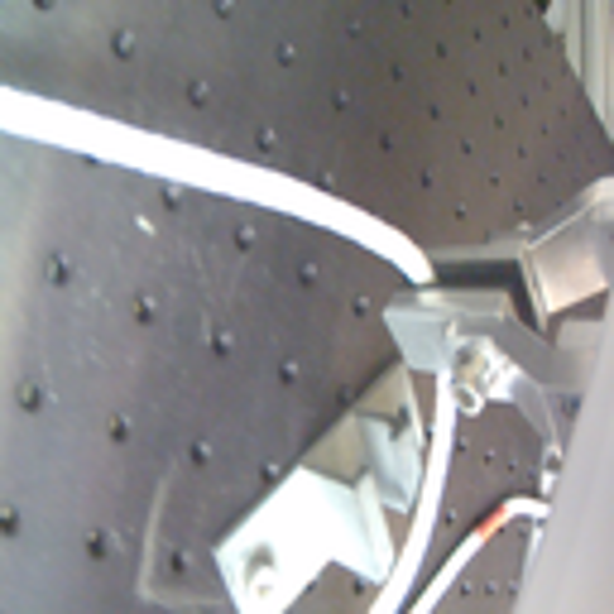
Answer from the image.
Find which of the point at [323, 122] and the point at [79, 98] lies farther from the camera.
The point at [323, 122]

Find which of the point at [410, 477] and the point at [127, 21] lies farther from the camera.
The point at [410, 477]

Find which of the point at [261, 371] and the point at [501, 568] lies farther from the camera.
The point at [501, 568]

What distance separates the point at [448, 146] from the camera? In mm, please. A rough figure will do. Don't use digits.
Two hundred twelve millimetres

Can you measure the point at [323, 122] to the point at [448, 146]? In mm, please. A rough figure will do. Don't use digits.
Seventy-two millimetres

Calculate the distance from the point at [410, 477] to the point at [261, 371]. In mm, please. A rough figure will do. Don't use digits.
Fifty-three millimetres

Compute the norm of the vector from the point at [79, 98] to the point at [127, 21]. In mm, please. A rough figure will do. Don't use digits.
Twenty-two millimetres

